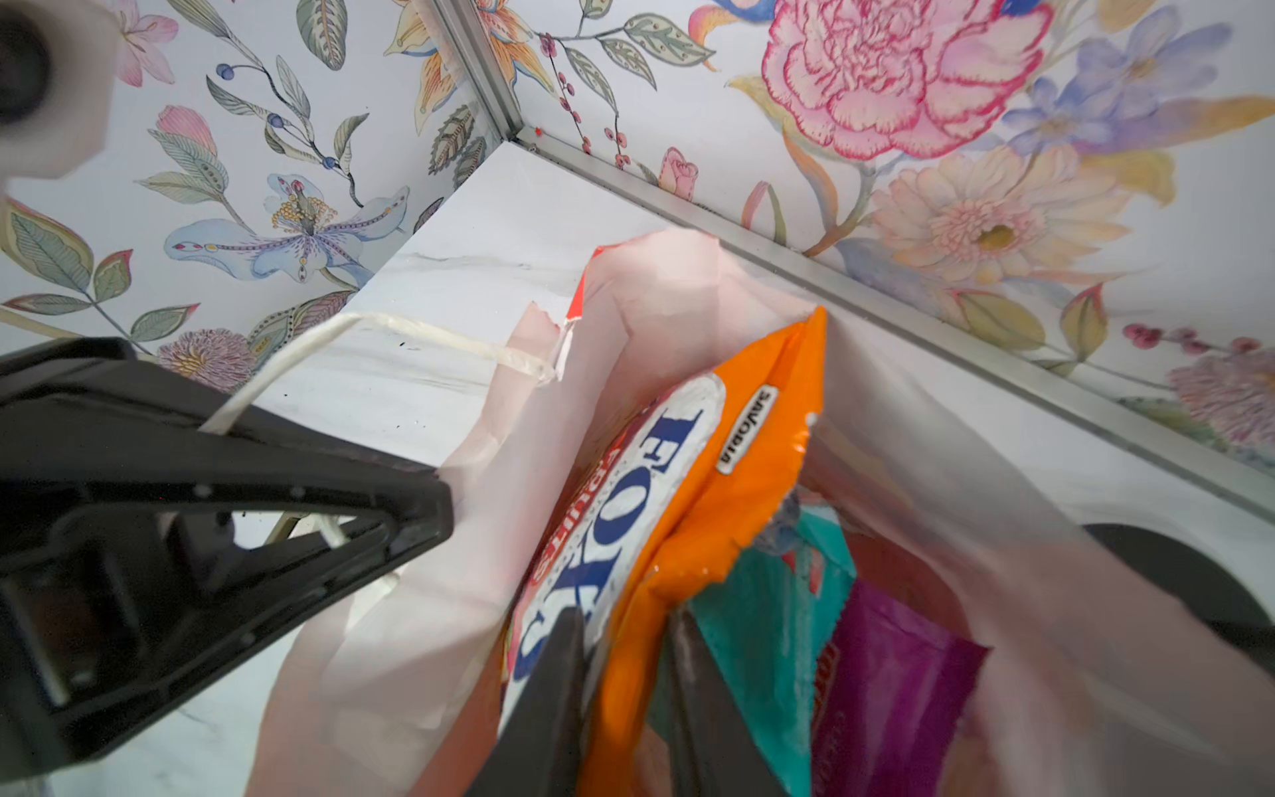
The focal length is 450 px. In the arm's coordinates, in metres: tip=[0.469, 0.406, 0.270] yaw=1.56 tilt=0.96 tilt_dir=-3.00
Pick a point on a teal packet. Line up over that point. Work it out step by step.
Teal packet: pixel (772, 621)
Going straight down, the gripper lands at: (616, 632)
Gap right in the picture ≈ 0.034 m
Gap up in the picture ≈ 0.001 m
Picture right, in the arm's axes = (cos(yaw), sin(yaw)) = (cos(1.56), sin(1.56)) = (0.011, 1.000)
Picture up, in the arm's axes = (-sin(yaw), cos(yaw)) = (-1.000, 0.011)
Move = gap right * picture right + gap up * picture up = 0.034 * (0.011, 1.000) + 0.001 * (-1.000, 0.011) = (-0.001, 0.034) m
Target = tip + move = (0.469, 0.406) + (-0.001, 0.034) = (0.468, 0.440) m
Distance to move = sqrt((-0.001)^2 + 0.034^2) = 0.034 m
Lined up already (within 0.02 m)? 0.034 >= 0.02, so no
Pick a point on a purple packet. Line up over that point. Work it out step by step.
Purple packet: pixel (890, 676)
Going straight down, the gripper lands at: (616, 632)
Gap right in the picture ≈ 0.076 m
Gap up in the picture ≈ -0.015 m
Picture right, in the arm's axes = (cos(yaw), sin(yaw)) = (cos(1.56), sin(1.56)) = (0.011, 1.000)
Picture up, in the arm's axes = (-sin(yaw), cos(yaw)) = (-1.000, 0.011)
Move = gap right * picture right + gap up * picture up = 0.076 * (0.011, 1.000) + (-0.015) * (-1.000, 0.011) = (0.016, 0.076) m
Target = tip + move = (0.469, 0.406) + (0.016, 0.076) = (0.485, 0.482) m
Distance to move = sqrt(0.016^2 + 0.076^2) = 0.078 m
Lined up already (within 0.02 m)? 0.078 >= 0.02, so no
